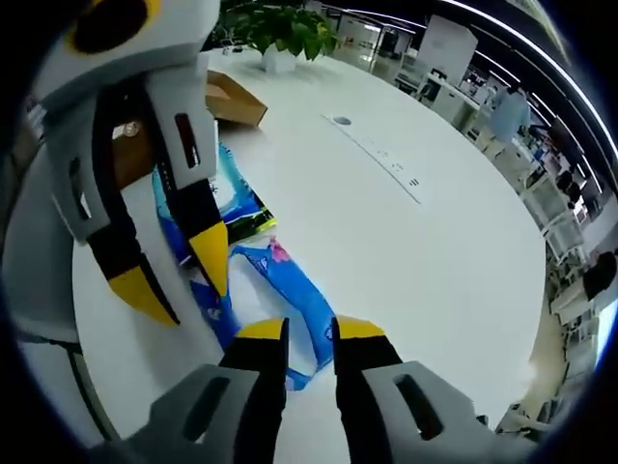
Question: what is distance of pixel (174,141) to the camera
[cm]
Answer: Somewhere near 6.9cm.

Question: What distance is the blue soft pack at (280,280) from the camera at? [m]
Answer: I'd estimate 0.149m.

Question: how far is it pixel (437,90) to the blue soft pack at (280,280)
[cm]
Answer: About 345.7cm apart.

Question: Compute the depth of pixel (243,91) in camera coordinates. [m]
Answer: Estimated at 0.355m.

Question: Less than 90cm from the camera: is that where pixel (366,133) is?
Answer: yep

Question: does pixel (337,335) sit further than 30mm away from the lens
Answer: yep

